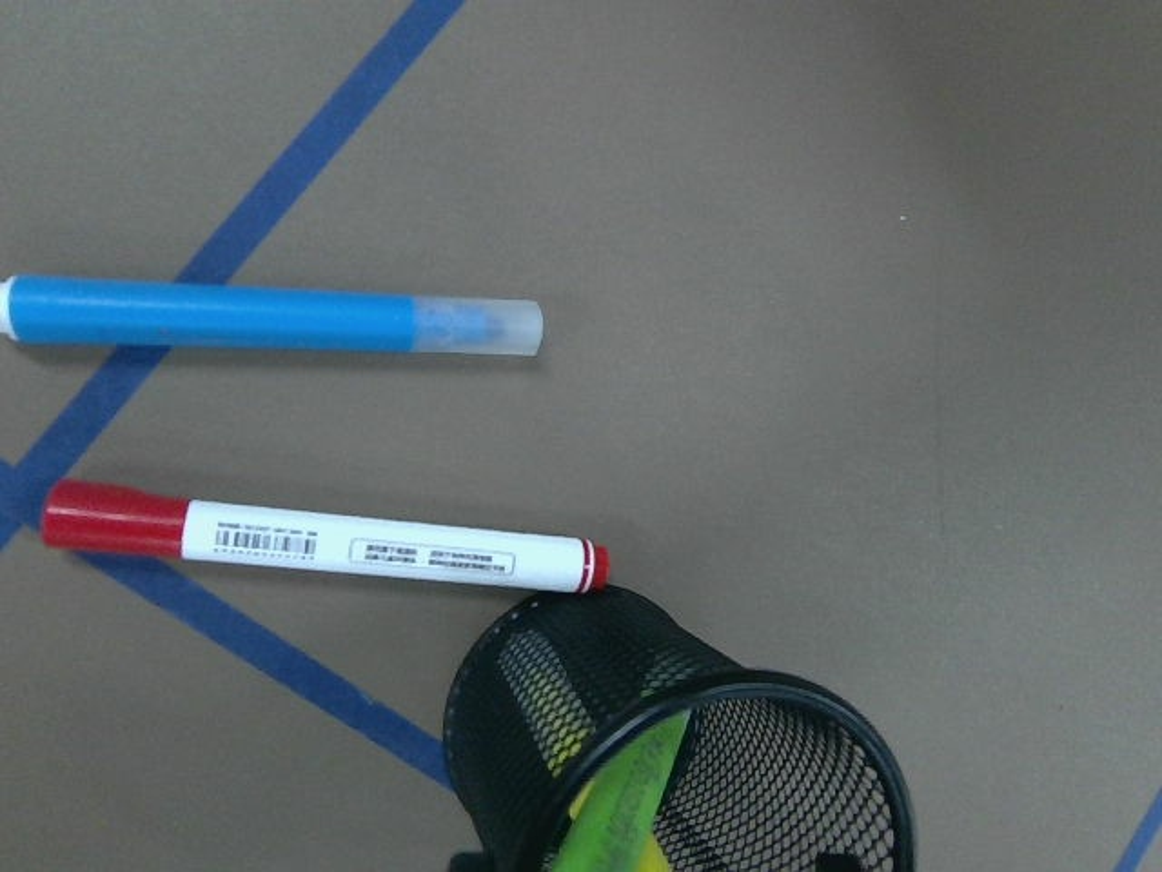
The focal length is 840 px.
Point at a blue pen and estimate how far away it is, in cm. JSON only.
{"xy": [42, 307], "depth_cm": 19.4}
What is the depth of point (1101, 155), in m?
0.308
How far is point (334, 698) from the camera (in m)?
0.231
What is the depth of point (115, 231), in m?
0.209
